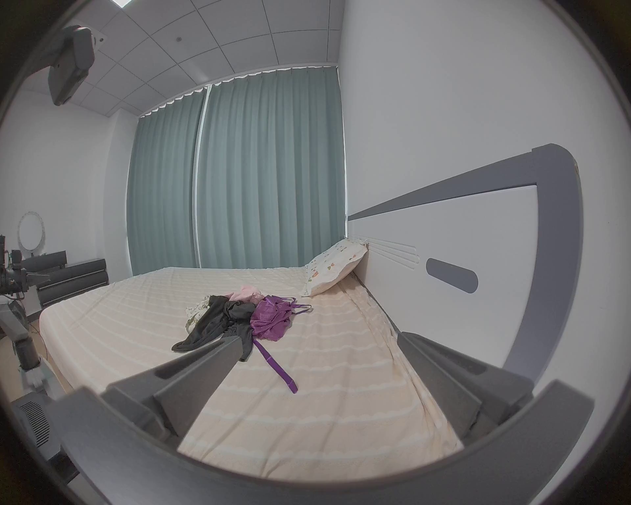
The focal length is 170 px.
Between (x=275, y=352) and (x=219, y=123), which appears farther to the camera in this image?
(x=219, y=123)

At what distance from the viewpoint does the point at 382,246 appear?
67.6 centimetres

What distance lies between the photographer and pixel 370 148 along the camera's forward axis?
0.795m

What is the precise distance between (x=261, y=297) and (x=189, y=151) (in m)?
2.298

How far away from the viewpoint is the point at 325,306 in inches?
30.02

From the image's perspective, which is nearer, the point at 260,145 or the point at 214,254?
the point at 260,145

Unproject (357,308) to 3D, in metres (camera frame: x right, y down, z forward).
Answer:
(0.188, 0.246, 0.716)

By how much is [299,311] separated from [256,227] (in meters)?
1.379

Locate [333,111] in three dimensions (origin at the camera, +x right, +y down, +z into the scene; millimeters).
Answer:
(212, -1616, 1596)

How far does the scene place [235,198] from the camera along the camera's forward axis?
178.8cm

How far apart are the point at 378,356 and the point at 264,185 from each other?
184.7 cm

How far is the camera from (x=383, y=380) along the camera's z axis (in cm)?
33.4

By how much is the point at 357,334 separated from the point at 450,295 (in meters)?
0.350

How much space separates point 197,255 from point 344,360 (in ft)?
7.029

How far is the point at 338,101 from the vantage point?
61.77 inches

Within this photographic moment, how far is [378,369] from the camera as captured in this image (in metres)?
0.373

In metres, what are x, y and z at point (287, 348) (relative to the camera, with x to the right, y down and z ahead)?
(-0.084, 0.293, 0.481)

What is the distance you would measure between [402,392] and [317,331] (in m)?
0.338

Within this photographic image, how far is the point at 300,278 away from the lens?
1.202 metres

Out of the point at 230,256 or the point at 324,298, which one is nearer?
the point at 324,298

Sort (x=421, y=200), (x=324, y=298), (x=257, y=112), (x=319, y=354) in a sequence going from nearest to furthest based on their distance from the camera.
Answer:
(x=421, y=200) → (x=319, y=354) → (x=324, y=298) → (x=257, y=112)

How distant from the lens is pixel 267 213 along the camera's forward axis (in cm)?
181.3

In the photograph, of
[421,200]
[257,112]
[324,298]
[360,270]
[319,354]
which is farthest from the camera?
[257,112]
